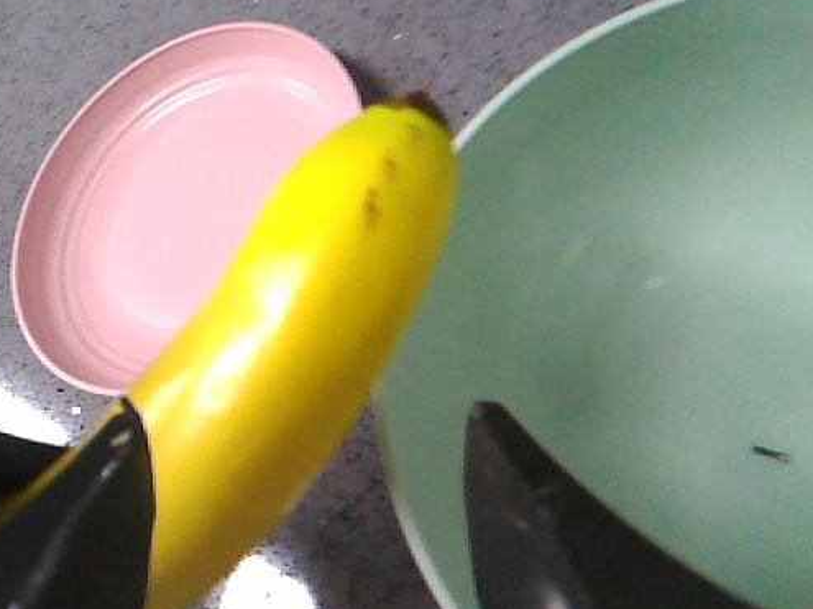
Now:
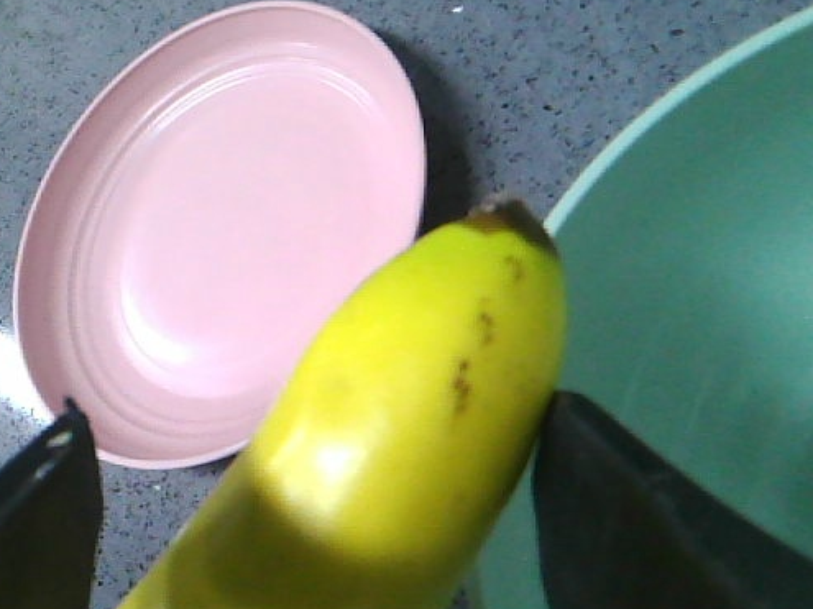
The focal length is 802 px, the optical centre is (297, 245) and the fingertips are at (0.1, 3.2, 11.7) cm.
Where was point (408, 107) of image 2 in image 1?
[352, 107]
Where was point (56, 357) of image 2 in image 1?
[49, 317]
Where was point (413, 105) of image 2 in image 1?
[356, 105]
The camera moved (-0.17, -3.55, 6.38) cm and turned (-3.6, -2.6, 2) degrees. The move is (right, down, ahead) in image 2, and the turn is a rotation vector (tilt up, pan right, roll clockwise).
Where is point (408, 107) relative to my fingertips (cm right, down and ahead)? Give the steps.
In image 1: (352, 107)
Lens distortion: small
Without the rotation = (352, 107) rotated by (3.6, 2.6, -2) degrees = (384, 51)
Parallax in y = 51 − 107 = -56 px
Pixels from centre = 51 − 245 = -194 px
Depth = (focal length × move down − pixels from centre × move ahead) / parallax = (802 × (-3.55) − (-194) × 6.38) / (-56) = (-2847.1 − (-1237.72)) / (-56) = -1609.38 / (-56) = 28.7 cm
Right of the camera = (x − centre x) × depth / focal length = (408 − 297) × 28.7 / 802 = 4.0 cm
Down from the camera = (y − centre y) × depth / focal length = (107 − 245) × 28.7 / 802 = -4.9 cm
Offset = (right, down, depth) − fingertips = (4.0, -4.9, 28.7) − (0.1, 3.2, 11.7) = (3.9, -8.1, 17.0) cm
Between the fingers? no
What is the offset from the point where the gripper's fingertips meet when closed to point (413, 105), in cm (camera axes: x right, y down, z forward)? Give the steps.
In image 1: (356, 105)
Lens distortion: small
Without the rotation = (356, 105) rotated by (3.6, 2.6, -2) degrees = (388, 49)
Parallax in y = 49 − 105 = -56 px
Pixels from centre = 49 − 245 = -196 px
Depth = (focal length × move down − pixels from centre × move ahead) / parallax = (802 × (-3.55) − (-196) × 6.38) / (-56) = (-2847.1 − (-1250.48)) / (-56) = -1596.62 / (-56) = 28.5 cm
Right of the camera = (x − centre x) × depth / focal length = (413 − 297) × 28.5 / 802 = 4.1 cm
Down from the camera = (y − centre y) × depth / focal length = (105 − 245) × 28.5 / 802 = -5.0 cm
Offset = (right, down, depth) − fingertips = (4.1, -5.0, 28.5) − (0.1, 3.2, 11.7) = (4.0, -8.2, 16.8) cm
Between the fingers? no
